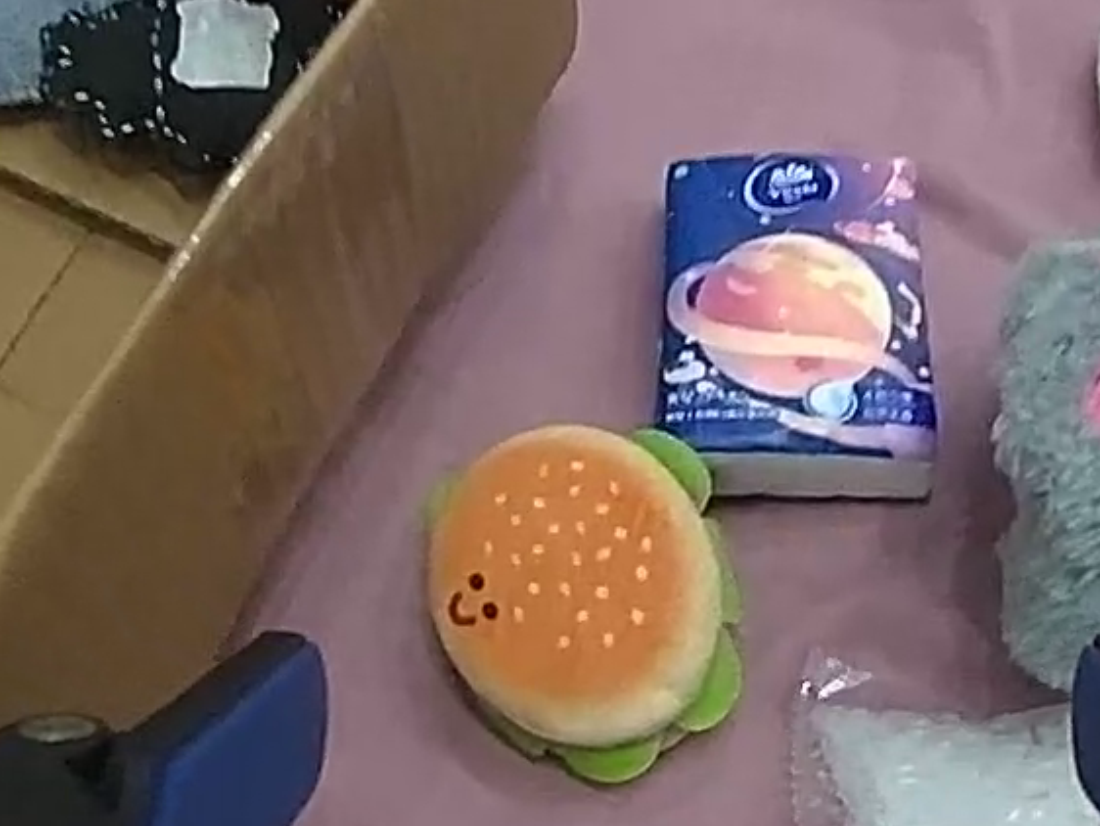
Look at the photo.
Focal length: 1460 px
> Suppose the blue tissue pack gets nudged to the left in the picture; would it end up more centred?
yes
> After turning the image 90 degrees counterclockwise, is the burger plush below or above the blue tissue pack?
below
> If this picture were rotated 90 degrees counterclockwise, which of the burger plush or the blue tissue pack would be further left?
the blue tissue pack
